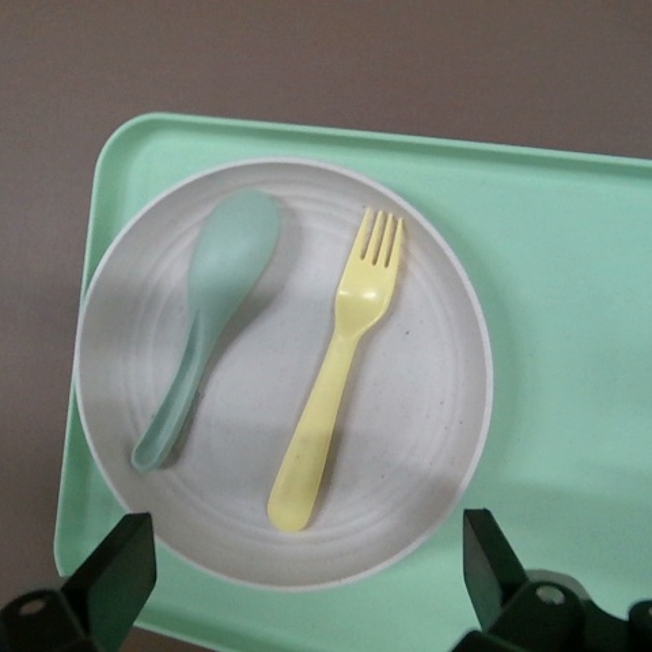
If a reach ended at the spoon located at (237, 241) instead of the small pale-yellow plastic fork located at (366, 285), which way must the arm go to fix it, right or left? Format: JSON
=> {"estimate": "right"}
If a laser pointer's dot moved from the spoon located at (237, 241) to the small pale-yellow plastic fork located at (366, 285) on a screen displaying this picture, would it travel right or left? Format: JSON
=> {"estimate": "right"}
